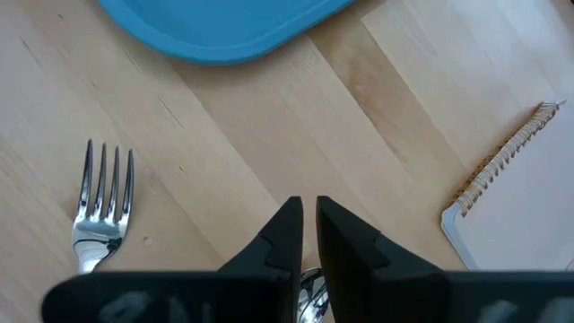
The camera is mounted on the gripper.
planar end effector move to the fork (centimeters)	11 left and 3 down
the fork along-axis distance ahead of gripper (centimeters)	3
